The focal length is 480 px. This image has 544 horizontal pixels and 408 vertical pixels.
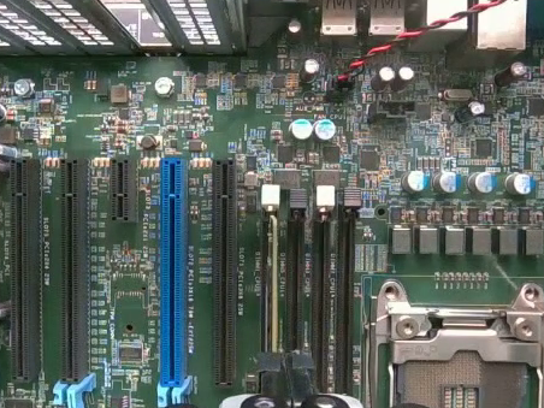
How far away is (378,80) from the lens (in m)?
0.183

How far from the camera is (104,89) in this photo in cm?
18.9

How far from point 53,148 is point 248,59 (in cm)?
8.8

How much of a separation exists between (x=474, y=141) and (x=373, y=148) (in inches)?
1.60

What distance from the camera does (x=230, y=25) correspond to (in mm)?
161

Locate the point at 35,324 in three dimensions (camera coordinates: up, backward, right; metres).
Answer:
(-0.049, -0.191, -0.097)

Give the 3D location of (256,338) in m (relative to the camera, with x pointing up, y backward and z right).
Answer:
(-0.055, -0.195, -0.006)

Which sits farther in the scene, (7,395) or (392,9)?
(7,395)

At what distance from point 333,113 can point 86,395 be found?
0.156 metres

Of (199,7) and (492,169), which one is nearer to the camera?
(199,7)

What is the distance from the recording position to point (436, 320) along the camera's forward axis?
0.636 ft

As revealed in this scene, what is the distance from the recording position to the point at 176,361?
187mm

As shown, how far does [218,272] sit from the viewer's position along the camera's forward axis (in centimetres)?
19.1

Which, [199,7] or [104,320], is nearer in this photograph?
[199,7]

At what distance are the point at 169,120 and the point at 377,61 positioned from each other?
0.287ft

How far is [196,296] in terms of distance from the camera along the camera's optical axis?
19.5 centimetres

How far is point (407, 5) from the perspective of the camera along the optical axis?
17.8cm
